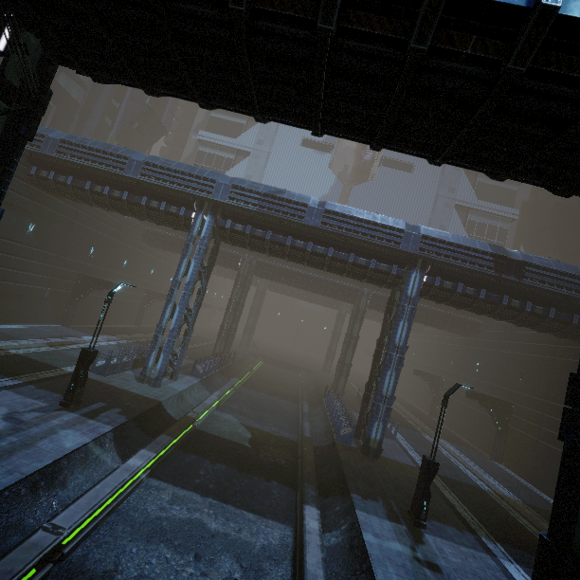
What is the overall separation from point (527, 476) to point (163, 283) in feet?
145

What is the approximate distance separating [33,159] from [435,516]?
30378 millimetres

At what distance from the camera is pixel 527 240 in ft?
157

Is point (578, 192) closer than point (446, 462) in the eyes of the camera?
Yes

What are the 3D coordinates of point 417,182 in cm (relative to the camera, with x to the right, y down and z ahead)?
(1888, -1602, 4506)

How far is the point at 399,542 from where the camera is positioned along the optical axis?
10.4 m

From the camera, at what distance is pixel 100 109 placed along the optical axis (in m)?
39.7

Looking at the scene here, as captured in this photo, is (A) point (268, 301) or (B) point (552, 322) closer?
(B) point (552, 322)

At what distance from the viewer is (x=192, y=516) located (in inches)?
404

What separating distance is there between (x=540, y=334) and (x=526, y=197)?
33475mm

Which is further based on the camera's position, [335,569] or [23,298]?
[23,298]

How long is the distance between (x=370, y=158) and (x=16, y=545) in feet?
271

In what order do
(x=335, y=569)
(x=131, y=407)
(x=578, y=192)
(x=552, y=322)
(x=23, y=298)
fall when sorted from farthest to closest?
(x=23, y=298) → (x=552, y=322) → (x=131, y=407) → (x=335, y=569) → (x=578, y=192)

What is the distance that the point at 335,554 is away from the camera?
10163 millimetres

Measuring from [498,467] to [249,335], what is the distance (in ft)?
111

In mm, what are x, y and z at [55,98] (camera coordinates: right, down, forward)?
(-28262, -23137, 35968)

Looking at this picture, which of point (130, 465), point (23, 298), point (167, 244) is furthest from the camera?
point (167, 244)

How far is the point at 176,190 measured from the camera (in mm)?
19204

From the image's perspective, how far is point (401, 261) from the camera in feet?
60.3

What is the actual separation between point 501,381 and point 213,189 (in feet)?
96.0

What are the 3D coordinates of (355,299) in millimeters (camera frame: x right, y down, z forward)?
(7243, 1060, 33590)

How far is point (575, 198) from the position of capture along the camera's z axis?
144 ft

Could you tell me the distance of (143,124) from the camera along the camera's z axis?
1748 inches
